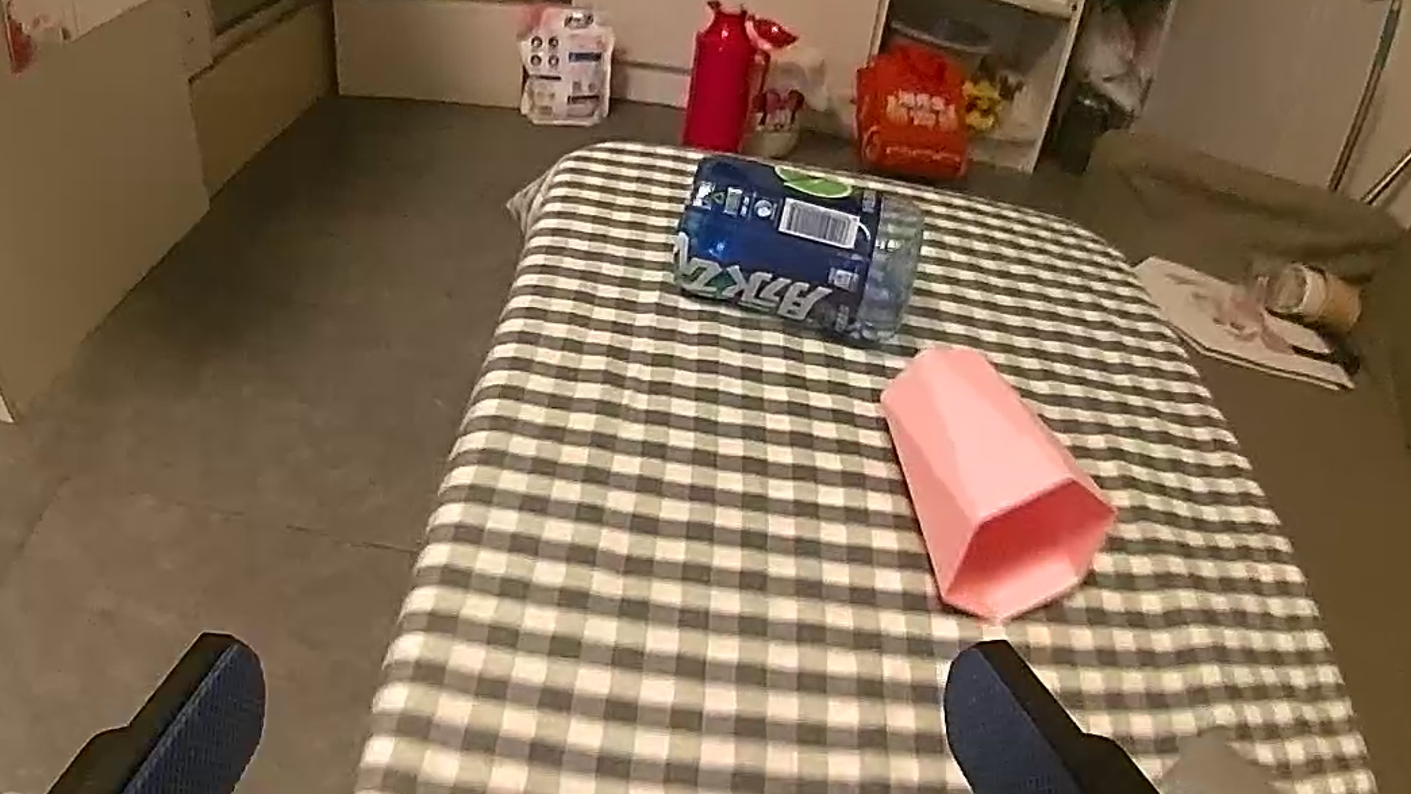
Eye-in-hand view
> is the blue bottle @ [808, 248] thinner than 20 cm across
Yes
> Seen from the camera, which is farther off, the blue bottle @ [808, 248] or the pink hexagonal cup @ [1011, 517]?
The blue bottle
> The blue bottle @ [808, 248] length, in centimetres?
11.0 cm
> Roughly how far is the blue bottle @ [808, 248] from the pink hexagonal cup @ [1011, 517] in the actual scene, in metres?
0.159 m
